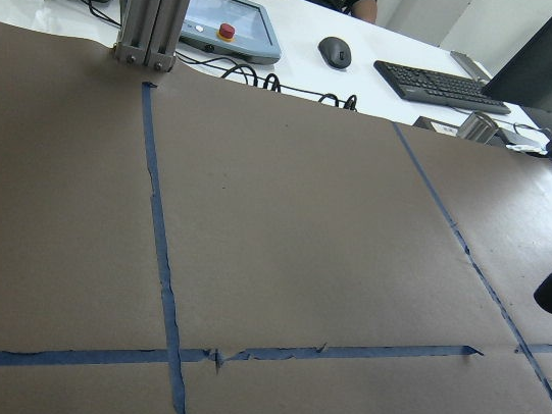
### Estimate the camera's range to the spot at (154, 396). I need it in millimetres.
about 320 mm

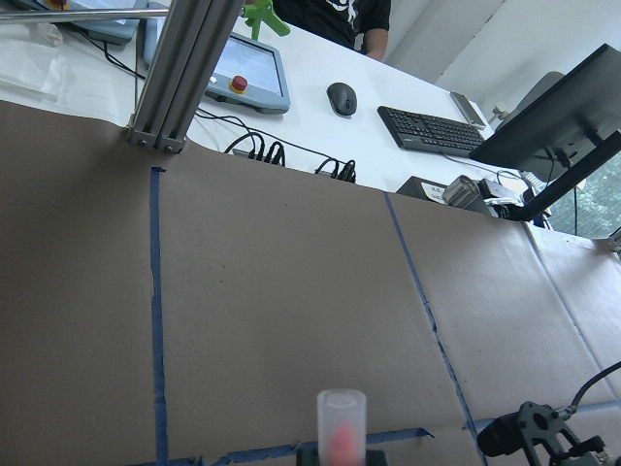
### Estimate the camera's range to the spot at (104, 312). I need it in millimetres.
about 428 mm

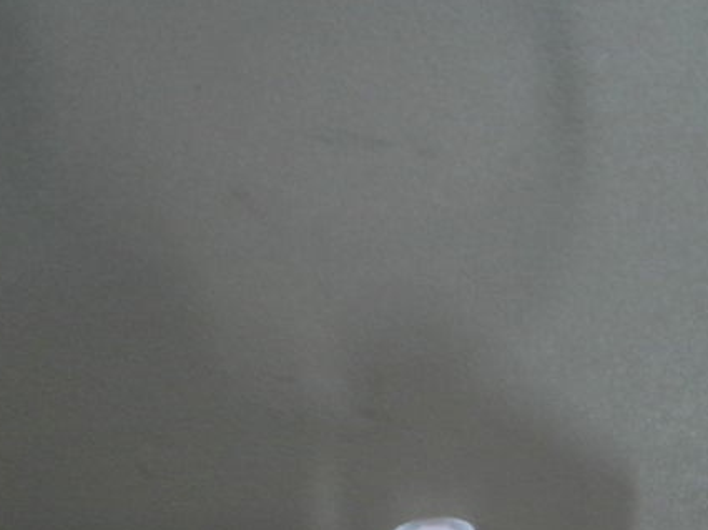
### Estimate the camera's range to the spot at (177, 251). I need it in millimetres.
about 142 mm

